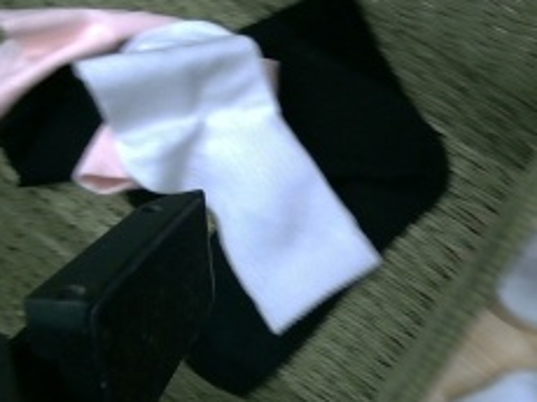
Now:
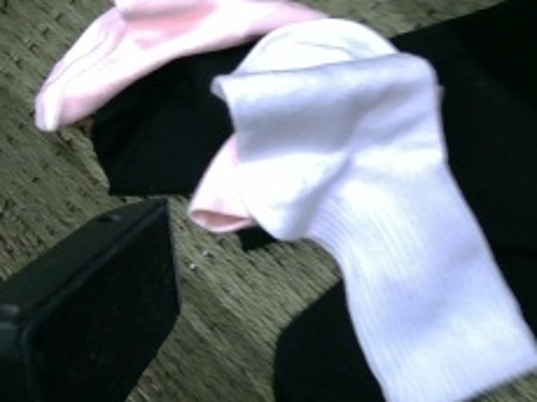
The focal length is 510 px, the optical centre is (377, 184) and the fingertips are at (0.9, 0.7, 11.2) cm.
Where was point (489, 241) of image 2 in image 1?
[322, 171]
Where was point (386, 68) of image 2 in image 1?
[215, 45]
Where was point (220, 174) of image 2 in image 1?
[98, 145]
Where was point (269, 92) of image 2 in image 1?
[120, 69]
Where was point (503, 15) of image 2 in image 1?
[319, 0]
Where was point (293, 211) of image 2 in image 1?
[161, 167]
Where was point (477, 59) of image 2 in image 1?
[305, 37]
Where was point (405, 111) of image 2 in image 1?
[238, 77]
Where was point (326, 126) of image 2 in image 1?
[173, 94]
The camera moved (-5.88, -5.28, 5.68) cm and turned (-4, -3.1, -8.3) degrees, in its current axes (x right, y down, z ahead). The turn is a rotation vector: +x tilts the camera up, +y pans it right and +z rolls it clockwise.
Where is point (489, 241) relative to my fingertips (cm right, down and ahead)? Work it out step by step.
Match in image 1: (322, 171)
Lens distortion: small
With the camera's turn undone = (322, 171) rotated by (4, 3.1, 8.3) degrees = (355, 130)
Disparity in x = 355 - 489 = -134 px
Pixels from centre = 355 - 377 = -22 px
Depth = (focal length · move right - pixels from centre · move ahead) / disparity = (510 · (-5.88) - (-22) · 5.68) / (-134) = (-2998.8 - (-124.96)) / (-134) = -2873.84 / (-134) = 21.4 cm
Right of the camera = (x - centre x) · depth / focal length = (489 - 377) · 21.4 / 510 = 4.7 cm
Down from the camera = (y - centre y) · depth / focal length = (241 - 184) · 21.4 / 510 = 2.4 cm
From the fingertips = (right, down, depth) - fingertips = (4.7, 2.4, 21.4) - (0.9, 0.7, 11.2) = (3.8, 1.7, 10.2) cm
Between the fingers? no
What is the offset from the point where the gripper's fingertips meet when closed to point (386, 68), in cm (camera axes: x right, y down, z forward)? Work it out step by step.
Match in image 1: (215, 45)
Lens distortion: small
With the camera's turn undone = (215, 45) rotated by (4, 3.1, 8.3) degrees = (266, -12)
Disparity in x = 266 - 386 = -120 px
Pixels from centre = 266 - 377 = -111 px
Depth = (focal length · move right - pixels from centre · move ahead) / disparity = (510 · (-5.88) - (-111) · 5.68) / (-120) = (-2998.8 - (-630.48)) / (-120) = -2368.32 / (-120) = 19.7 cm
Right of the camera = (x - centre x) · depth / focal length = (386 - 377) · 19.7 / 510 = 0.3 cm
Down from the camera = (y - centre y) · depth / focal length = (68 - 184) · 19.7 / 510 = -4.5 cm
From the fingertips = (right, down, depth) - fingertips = (0.3, -4.5, 19.7) - (0.9, 0.7, 11.2) = (-0.6, -5.2, 8.5) cm
Between the fingers? no
